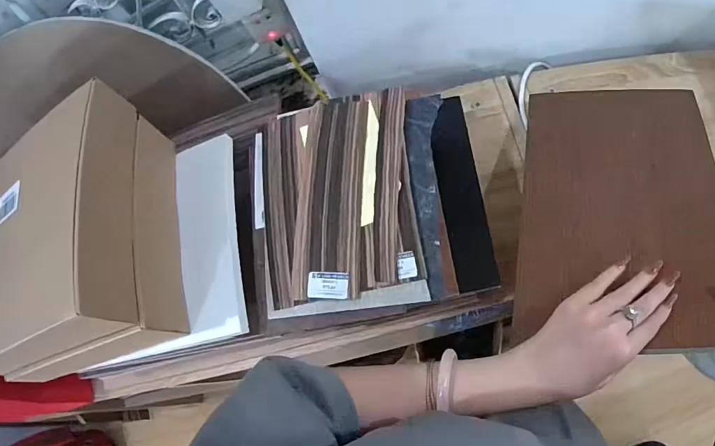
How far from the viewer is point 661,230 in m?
0.329

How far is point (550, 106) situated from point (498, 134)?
0.264 feet

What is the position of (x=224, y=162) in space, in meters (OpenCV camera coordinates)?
(-0.139, -0.061, 0.421)

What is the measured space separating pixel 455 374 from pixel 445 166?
0.753ft

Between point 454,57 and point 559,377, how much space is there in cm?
43.0

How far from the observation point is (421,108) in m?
0.415

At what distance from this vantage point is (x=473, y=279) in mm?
410

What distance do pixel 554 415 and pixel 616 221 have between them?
0.648 feet

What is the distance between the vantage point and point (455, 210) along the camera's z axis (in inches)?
17.14

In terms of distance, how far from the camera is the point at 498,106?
21.19 inches

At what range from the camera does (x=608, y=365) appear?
262 mm

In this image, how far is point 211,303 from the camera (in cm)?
38.5

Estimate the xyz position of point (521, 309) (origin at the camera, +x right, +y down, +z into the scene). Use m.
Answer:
(0.150, 0.080, 0.369)

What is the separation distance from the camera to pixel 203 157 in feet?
1.394

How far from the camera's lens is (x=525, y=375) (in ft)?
0.944

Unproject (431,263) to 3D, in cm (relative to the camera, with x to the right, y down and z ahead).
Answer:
(6.4, 3.5, 36.8)
